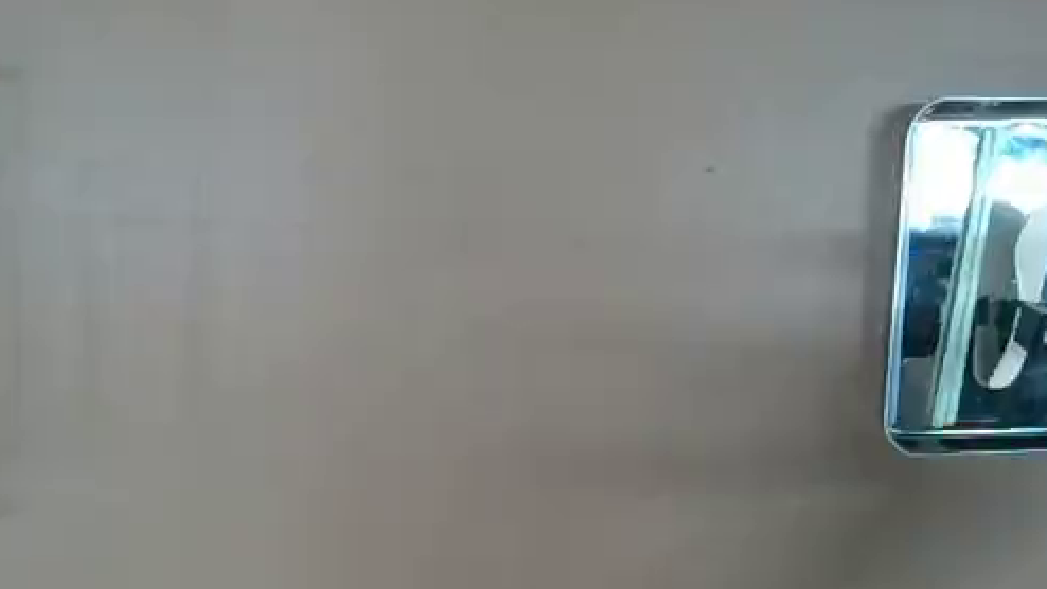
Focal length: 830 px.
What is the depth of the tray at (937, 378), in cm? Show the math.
Physical size ~ 26.7 cm
Opposite edges: (997, 98), (997, 454)
Apparent size = 454 - 98 = 356 px
Distance from the camera = focal length * physical size / apparent size = 830 * 26.7 / 356 = 62.2 cm
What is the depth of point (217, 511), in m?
0.65
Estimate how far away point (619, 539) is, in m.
0.66
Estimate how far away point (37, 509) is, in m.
0.64
